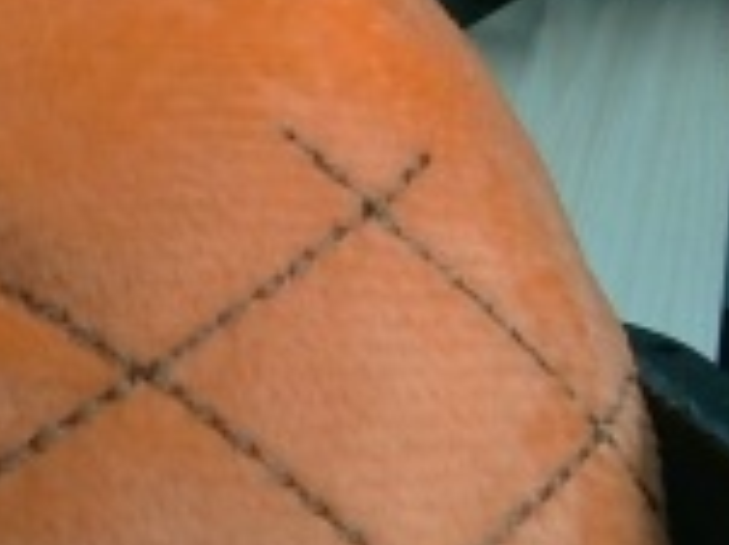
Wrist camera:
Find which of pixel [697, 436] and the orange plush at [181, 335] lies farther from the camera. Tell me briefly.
Pixel [697, 436], it's more distant.
